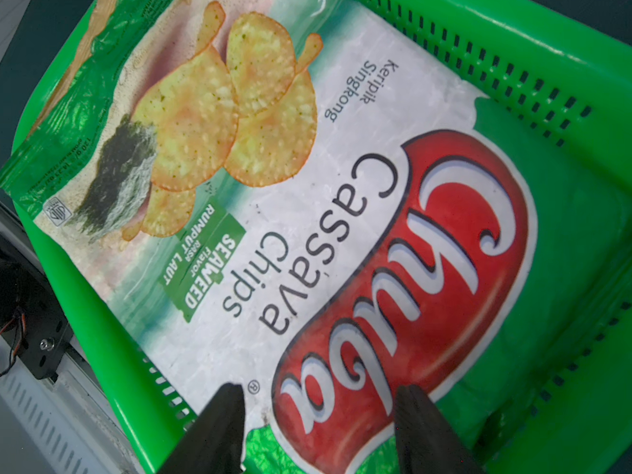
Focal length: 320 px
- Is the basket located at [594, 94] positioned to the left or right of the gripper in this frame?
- Right
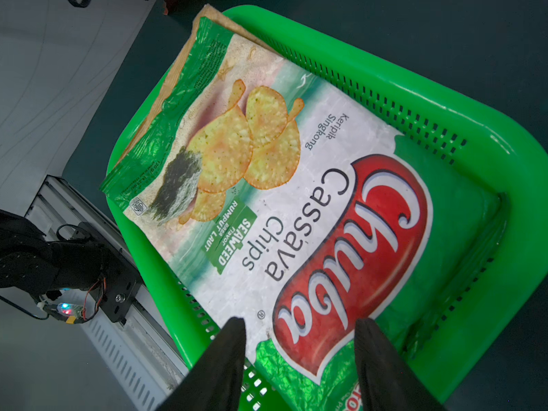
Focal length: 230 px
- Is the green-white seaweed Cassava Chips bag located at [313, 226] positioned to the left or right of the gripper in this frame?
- Right
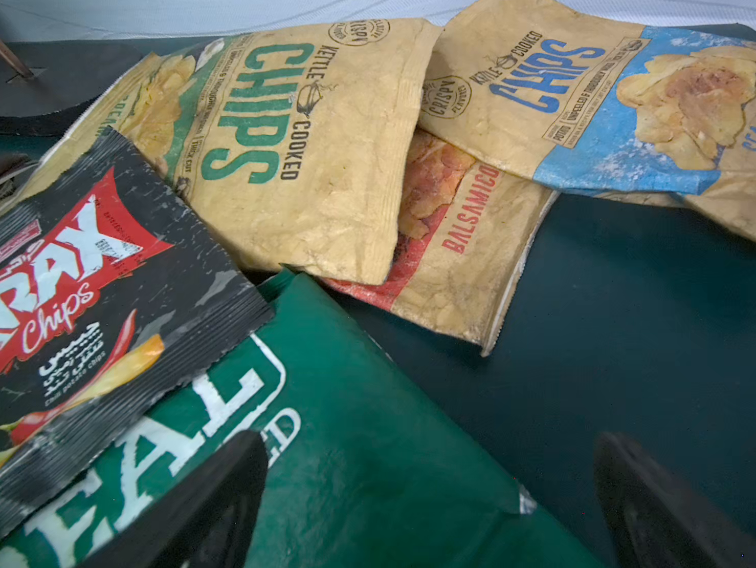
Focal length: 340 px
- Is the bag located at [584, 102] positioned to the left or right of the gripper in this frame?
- Right
